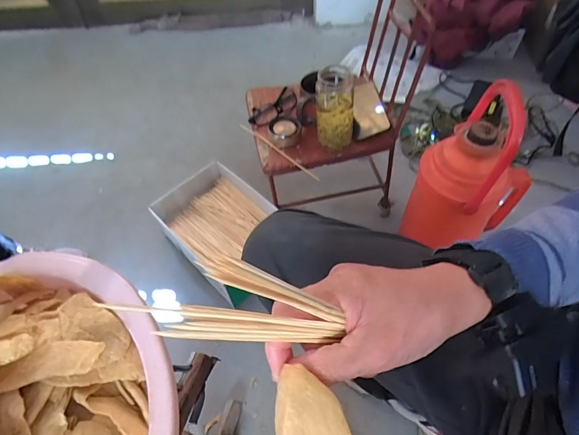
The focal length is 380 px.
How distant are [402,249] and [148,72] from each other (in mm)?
1093

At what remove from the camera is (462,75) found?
1.348 metres

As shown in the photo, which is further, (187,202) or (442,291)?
(187,202)

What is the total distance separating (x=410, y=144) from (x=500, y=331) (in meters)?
0.937

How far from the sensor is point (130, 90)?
120.0 centimetres

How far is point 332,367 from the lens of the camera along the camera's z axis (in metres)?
0.227

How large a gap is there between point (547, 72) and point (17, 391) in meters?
1.113

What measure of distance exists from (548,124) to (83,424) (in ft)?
4.367

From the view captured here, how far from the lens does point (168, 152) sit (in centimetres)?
105.4

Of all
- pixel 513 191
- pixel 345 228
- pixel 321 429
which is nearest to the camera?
pixel 321 429

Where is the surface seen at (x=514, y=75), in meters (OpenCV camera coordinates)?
(0.862, -0.542, 1.438)

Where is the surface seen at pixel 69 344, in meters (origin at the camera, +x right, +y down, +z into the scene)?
(-0.185, 0.107, 0.317)

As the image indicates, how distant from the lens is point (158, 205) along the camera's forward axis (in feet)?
2.804

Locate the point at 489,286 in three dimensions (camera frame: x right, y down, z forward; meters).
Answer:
(0.132, 0.045, 0.249)

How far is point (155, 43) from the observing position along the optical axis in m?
1.272

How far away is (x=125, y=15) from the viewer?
1319mm

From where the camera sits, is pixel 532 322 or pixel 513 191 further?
pixel 513 191

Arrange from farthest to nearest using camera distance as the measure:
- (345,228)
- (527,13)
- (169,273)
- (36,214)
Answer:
1. (527,13)
2. (36,214)
3. (169,273)
4. (345,228)

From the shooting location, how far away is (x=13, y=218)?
36.98 inches

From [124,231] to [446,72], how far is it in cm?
115.7

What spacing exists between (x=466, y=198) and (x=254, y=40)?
3.172ft

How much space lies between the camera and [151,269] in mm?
872

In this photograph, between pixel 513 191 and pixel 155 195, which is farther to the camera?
pixel 155 195
